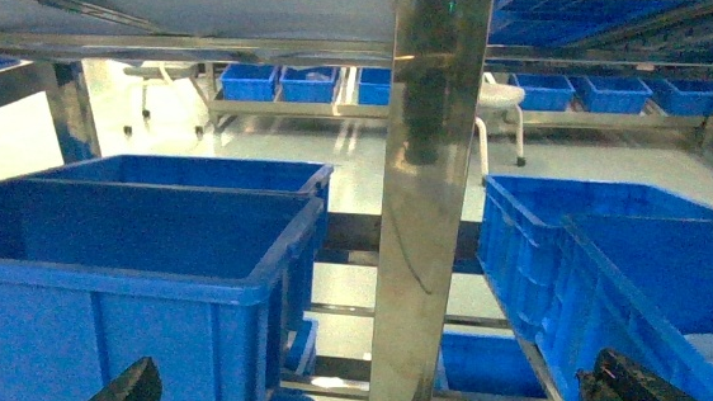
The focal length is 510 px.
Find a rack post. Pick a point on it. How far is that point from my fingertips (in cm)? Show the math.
Where the fingertips would meet: pixel (374, 376), depth ≈ 10.0 cm
Rack post: pixel (421, 263), depth ≈ 26.2 cm
Ahead = object depth − fingertip depth = 26.2 − 10.0 = 16.2 cm
Right of the fingertips ≈ 3.8 cm
Down from the fingertips ≈ -2.1 cm
Total distance = √(ahead² + right² + down²) = √(16.2² + 3.8² + (-2.1)²) = 16.8 cm
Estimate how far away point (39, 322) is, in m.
0.43
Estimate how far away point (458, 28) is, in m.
0.21
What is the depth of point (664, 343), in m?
0.35
